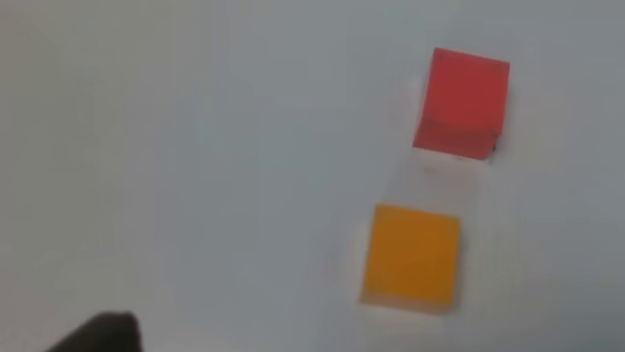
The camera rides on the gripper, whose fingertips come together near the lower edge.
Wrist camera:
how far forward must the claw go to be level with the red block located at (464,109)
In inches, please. 9.3in
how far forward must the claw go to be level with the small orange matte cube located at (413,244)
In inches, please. 7.4in
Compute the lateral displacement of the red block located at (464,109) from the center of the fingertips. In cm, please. 4.2cm to the right
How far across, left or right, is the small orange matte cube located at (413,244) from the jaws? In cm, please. 1.5cm to the right
